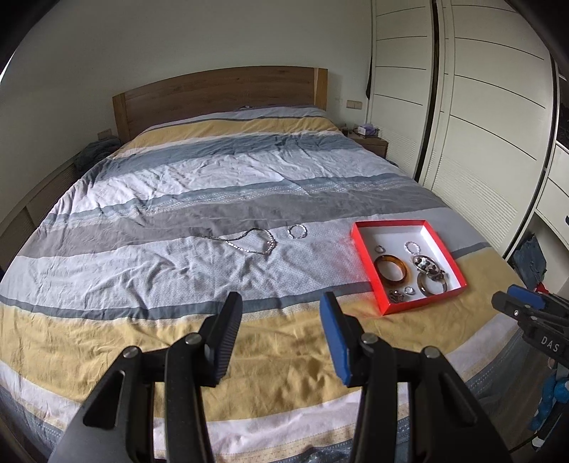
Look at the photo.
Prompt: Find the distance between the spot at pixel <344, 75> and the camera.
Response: 1.53 m

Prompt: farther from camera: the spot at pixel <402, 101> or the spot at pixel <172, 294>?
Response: the spot at pixel <402, 101>

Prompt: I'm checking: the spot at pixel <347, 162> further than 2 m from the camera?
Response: no

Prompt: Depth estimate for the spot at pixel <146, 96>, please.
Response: 1.24 m

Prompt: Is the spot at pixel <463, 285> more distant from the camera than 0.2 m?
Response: yes

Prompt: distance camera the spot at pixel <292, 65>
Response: 1.41 m

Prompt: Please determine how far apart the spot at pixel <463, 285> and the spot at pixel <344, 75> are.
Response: 2.02 m

